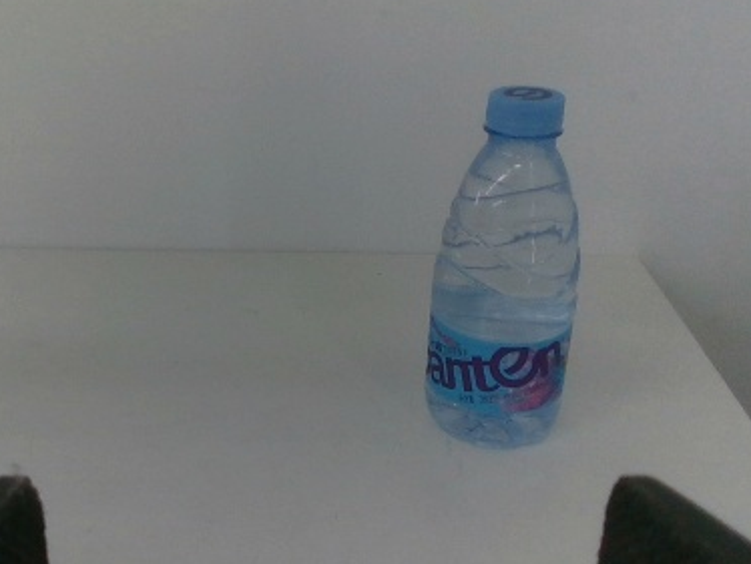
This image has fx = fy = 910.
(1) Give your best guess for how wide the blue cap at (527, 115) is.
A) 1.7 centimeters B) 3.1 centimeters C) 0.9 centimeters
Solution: B
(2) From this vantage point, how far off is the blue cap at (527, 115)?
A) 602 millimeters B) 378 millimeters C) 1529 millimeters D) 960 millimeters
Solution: B
